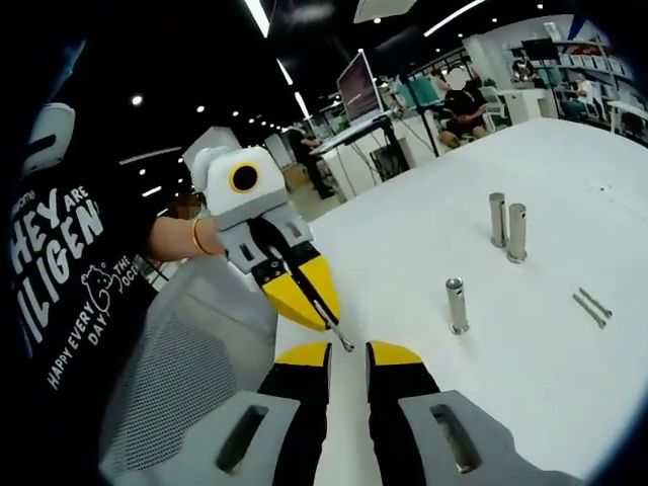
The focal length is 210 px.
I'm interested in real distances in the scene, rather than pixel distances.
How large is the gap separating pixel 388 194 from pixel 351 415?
45.5cm

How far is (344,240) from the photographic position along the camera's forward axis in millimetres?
410

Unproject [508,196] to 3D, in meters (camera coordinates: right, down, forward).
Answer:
(0.281, -0.083, 0.262)

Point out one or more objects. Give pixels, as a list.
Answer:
- thin cotter pin (343, 339)

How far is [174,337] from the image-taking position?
0.201 m

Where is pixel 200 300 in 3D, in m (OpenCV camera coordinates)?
(-0.212, 0.082, 0.279)

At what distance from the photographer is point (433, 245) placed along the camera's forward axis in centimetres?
27.6

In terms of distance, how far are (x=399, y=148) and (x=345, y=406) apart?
904 millimetres

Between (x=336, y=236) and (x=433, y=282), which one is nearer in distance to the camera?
(x=433, y=282)

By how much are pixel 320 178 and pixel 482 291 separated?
12.432 feet

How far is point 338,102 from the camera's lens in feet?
14.311

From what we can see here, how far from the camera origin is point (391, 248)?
0.318 m

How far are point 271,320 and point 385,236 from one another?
0.800 feet

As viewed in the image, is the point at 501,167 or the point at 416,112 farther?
the point at 416,112

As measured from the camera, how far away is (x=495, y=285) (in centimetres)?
17.6

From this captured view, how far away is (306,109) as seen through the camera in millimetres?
4365

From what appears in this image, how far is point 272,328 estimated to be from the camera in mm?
341

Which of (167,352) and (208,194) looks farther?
(167,352)
